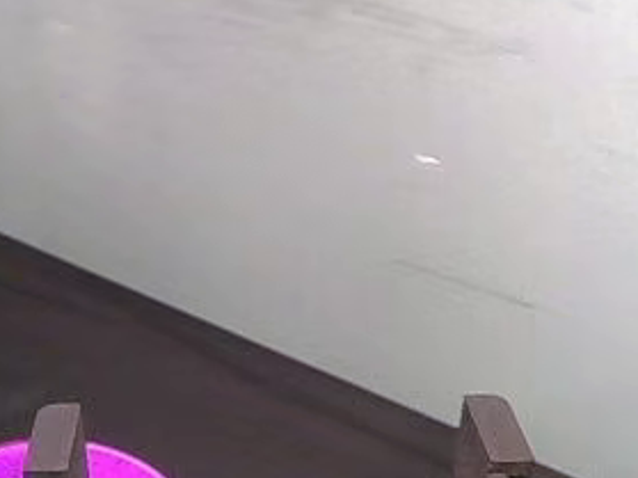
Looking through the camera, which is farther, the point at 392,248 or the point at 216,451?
the point at 392,248

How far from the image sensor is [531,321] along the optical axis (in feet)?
2.290

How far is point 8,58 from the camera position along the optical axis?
90.7 centimetres

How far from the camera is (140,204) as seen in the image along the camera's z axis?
0.867 m

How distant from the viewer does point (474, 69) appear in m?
0.667

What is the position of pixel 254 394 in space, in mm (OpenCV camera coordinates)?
(-33, 78, 452)

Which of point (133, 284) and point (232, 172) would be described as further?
point (133, 284)

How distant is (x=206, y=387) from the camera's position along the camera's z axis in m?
0.452

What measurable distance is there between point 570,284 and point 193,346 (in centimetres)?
31.3

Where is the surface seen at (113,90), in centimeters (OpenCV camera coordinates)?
(-19.8, -14.3, 84.7)

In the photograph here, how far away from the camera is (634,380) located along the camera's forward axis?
0.670m

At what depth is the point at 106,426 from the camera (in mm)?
410

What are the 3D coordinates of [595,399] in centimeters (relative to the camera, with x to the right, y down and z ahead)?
(20.0, 11.7, 68.8)

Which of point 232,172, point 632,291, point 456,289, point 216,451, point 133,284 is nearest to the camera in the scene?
point 216,451

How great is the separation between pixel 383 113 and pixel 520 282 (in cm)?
16.5

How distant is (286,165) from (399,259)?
0.124m

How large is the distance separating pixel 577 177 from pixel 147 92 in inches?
15.46

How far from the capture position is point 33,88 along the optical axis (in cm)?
90.1

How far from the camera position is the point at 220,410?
43.5 cm

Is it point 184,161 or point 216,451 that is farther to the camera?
point 184,161

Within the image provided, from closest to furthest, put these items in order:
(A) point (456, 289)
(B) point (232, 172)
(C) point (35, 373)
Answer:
(C) point (35, 373) < (A) point (456, 289) < (B) point (232, 172)

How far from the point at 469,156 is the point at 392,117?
0.068m

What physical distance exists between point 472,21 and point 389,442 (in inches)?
13.64
